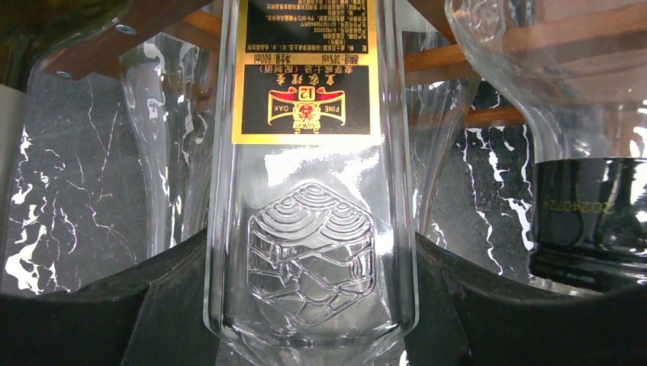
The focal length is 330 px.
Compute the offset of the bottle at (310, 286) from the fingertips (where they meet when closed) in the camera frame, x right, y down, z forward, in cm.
(0.0, 1.1, -5.5)
